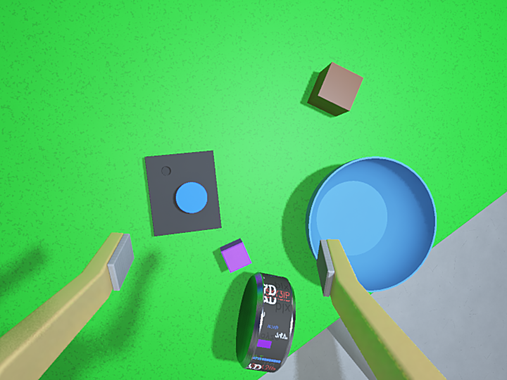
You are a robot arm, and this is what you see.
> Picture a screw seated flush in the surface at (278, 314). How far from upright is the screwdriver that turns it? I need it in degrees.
30
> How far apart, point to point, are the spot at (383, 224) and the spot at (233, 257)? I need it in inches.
6.7
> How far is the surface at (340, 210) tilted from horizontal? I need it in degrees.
0
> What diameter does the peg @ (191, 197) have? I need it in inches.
1.2
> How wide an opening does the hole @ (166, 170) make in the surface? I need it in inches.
0.4
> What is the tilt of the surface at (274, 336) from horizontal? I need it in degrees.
5
